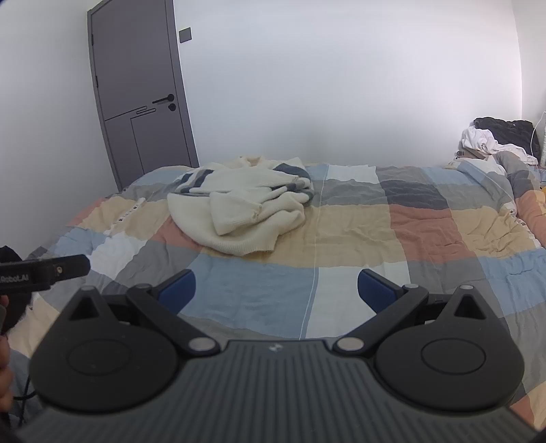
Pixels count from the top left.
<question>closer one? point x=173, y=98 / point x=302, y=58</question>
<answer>Point x=302, y=58.</answer>
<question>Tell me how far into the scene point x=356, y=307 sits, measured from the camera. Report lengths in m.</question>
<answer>0.39m.</answer>
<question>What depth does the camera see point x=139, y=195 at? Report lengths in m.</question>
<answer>0.90m.</answer>
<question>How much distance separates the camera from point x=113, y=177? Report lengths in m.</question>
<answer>1.91m.</answer>
